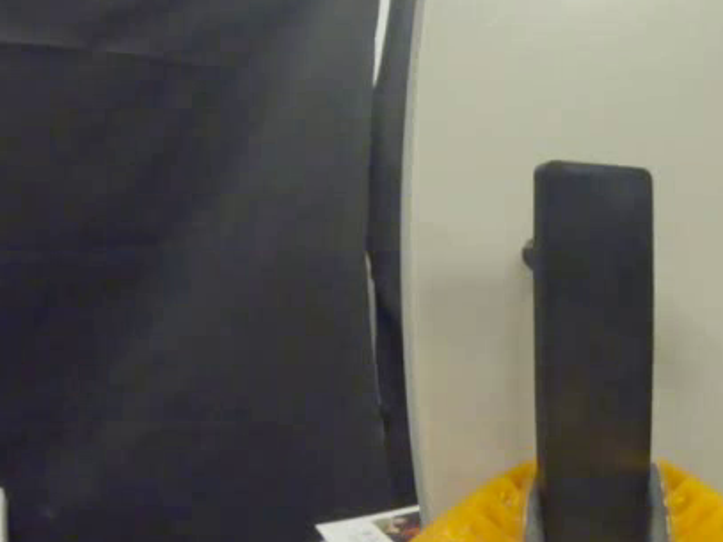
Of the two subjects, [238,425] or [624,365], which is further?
[238,425]

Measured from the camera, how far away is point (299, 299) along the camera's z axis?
2.108ft

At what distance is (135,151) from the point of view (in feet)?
1.94

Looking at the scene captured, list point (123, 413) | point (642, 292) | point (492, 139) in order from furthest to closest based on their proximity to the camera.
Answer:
point (123, 413) > point (492, 139) > point (642, 292)

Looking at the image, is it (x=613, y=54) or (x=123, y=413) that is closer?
(x=613, y=54)

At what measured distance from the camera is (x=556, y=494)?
0.12 metres

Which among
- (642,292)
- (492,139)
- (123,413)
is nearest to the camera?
(642,292)

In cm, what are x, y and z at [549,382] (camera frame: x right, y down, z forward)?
(4.2, 2.9, 12.2)

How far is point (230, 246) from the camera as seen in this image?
24.57 inches

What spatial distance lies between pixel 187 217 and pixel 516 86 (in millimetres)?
524

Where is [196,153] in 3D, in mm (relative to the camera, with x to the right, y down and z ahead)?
(-196, -141, 618)

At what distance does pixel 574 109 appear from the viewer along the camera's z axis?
15.2 cm

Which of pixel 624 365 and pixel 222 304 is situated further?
pixel 222 304

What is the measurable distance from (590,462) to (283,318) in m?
0.53

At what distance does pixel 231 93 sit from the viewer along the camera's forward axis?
0.63 meters

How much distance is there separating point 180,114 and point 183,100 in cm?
1.9

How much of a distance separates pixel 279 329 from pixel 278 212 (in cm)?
14.4

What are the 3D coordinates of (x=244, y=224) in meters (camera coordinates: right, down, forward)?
(-0.133, -0.055, 0.624)

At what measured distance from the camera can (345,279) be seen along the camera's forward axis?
0.65m

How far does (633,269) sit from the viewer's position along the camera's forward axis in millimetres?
119

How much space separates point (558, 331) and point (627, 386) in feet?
0.08

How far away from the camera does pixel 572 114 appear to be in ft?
0.50

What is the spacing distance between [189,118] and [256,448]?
41.5 cm
